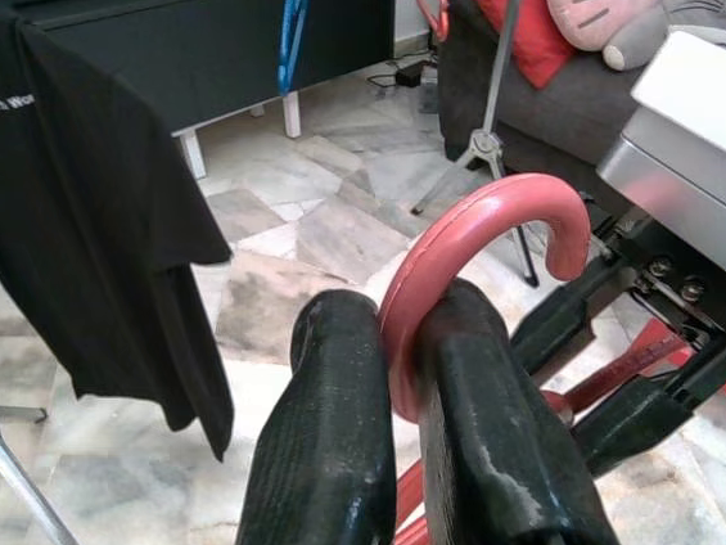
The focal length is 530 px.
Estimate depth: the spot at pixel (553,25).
Roughly 121.3 centimeters.
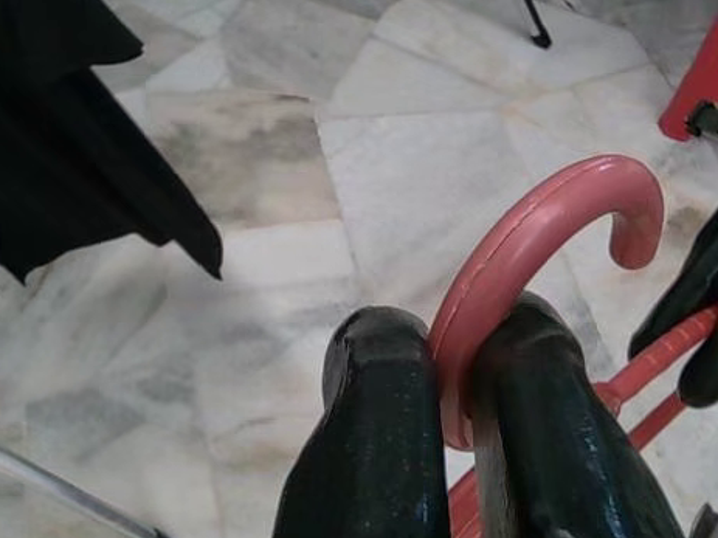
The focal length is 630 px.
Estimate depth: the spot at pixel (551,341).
Roughly 7.6 centimeters.
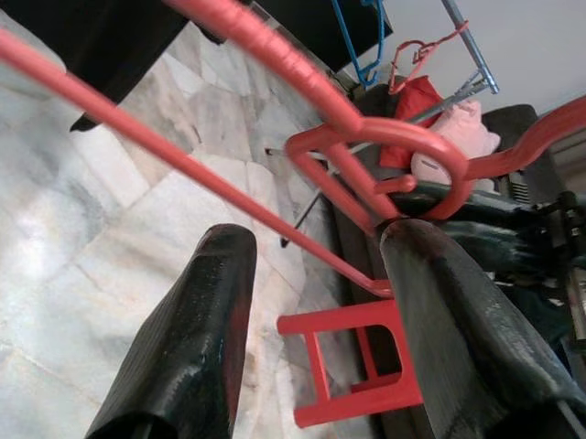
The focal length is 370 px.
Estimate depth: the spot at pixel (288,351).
Roughly 117.8 centimeters.
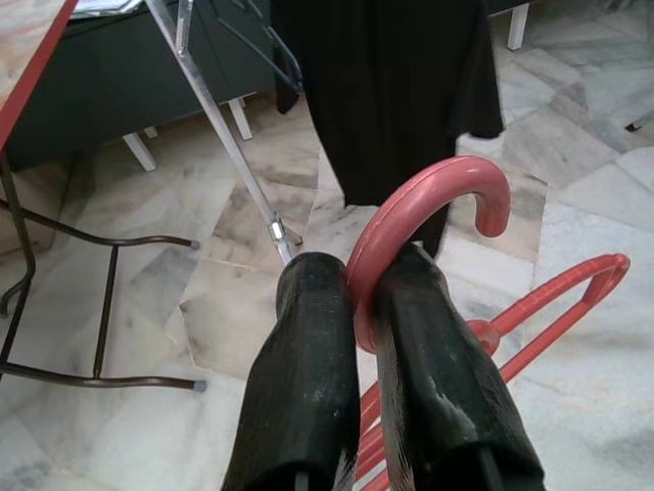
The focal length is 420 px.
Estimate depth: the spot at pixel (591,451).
Roughly 72.5 centimeters.
